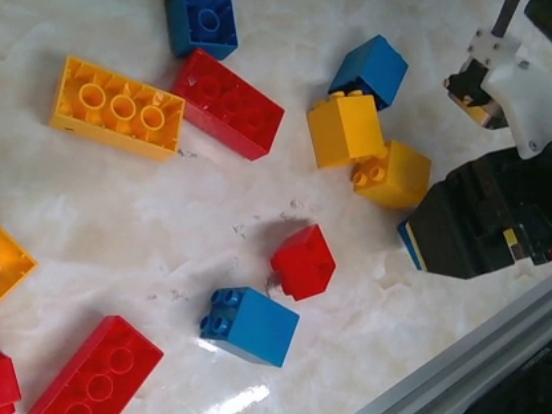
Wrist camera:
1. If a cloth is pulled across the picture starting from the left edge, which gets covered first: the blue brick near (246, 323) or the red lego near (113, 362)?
the red lego
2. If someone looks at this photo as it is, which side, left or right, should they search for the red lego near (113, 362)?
left
